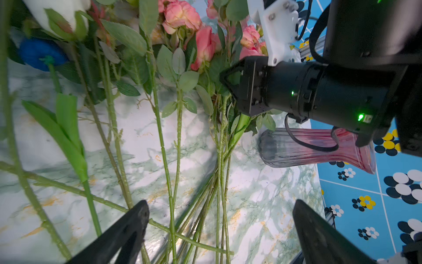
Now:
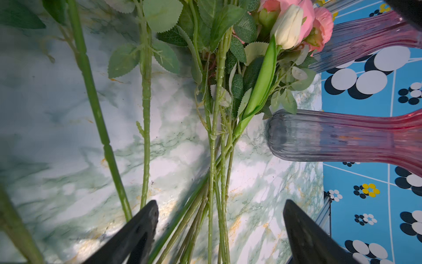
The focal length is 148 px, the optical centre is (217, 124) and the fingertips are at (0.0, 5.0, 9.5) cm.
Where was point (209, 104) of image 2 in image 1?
[216, 126]
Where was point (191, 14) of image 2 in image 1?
[206, 76]
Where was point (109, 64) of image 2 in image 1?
[162, 111]
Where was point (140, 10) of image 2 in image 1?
[178, 84]
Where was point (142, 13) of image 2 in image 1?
[179, 85]
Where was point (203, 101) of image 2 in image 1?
[214, 124]
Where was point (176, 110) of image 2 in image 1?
[194, 129]
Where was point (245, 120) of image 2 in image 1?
[236, 135]
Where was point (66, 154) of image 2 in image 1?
[141, 151]
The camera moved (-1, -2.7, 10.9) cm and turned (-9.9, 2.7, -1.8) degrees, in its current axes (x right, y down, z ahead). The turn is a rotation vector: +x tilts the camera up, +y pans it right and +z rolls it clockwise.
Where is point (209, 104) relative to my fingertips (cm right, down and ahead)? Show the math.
In image 1: (216, 126)
Lens distortion: small
Without the rotation = (216, 126) rotated by (9.9, -2.7, 1.8) degrees = (209, 100)
Parallax in y = 100 - 104 = -4 px, too small to triangulate
Depth ≈ 16.7 cm
Right of the camera ≈ -1.0 cm
Down from the camera ≈ -2.1 cm
From the fingertips = (right, down, depth) - fingertips = (-1.0, -2.1, 16.7) - (0.0, 5.0, 9.5) = (-1.0, -7.1, 7.2) cm
Between the fingers? no
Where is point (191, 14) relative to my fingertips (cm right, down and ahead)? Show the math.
In image 1: (206, 76)
Lens distortion: small
Without the rotation = (206, 76) rotated by (9.9, -2.7, 1.8) degrees = (200, 45)
Parallax in y = 45 - 14 = 31 px
Pixels from centre = 45 - 124 = -79 px
Depth = (focal length * move down - pixels from centre * move ahead) / parallax = (148 * (-2.7) - (-79) * 10.9) / 31 = (-399.6 - (-861.1)) / 31 = 461.5 / 31 = 14.9 cm
Right of the camera ≈ -2.7 cm
Down from the camera ≈ -10.3 cm
From the fingertips = (right, down, depth) - fingertips = (-2.7, -10.3, 14.9) - (0.0, 5.0, 9.5) = (-2.7, -15.3, 5.4) cm
Between the fingers? no
